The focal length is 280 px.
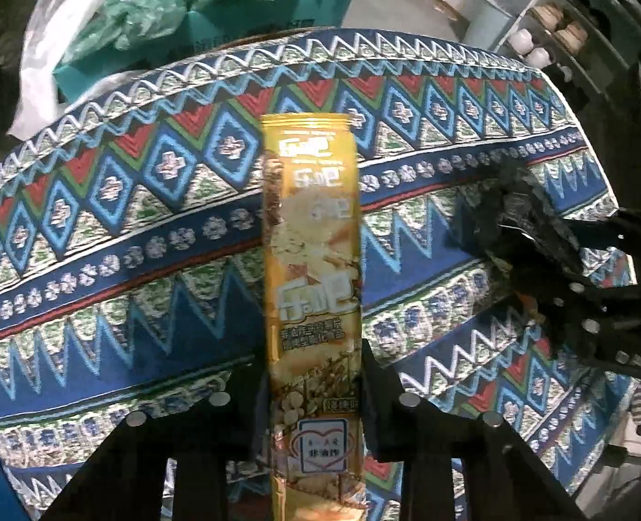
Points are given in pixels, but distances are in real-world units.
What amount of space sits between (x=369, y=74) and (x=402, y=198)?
0.286 ft

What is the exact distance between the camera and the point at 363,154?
151 mm

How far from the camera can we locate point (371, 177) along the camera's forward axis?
151 millimetres

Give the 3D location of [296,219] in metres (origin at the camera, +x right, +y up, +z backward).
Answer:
(-0.009, 0.015, -0.102)

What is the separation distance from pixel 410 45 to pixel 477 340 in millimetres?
208

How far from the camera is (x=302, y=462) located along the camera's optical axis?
8.6 cm

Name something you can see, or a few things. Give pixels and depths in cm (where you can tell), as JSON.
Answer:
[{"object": "patterned cloth", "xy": [129, 257], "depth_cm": 11.6}, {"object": "teal box", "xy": [231, 22]}, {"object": "long yellow snack packet", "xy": [314, 285], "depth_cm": 9.9}]

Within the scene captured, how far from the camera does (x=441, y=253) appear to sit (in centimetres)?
15.0

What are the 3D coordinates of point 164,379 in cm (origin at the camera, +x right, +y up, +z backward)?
(-7.2, -5.5, -10.9)

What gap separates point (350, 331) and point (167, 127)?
13.8 cm

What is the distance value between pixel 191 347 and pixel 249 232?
0.061 metres

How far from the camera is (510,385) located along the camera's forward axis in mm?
138

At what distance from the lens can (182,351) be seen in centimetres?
11.4

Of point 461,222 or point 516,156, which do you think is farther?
point 516,156

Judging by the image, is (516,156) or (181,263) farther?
(516,156)

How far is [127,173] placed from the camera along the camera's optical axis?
0.120 metres

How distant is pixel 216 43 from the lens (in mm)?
218

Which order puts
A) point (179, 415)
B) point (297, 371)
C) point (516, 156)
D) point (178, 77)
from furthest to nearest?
point (516, 156) → point (178, 77) → point (297, 371) → point (179, 415)
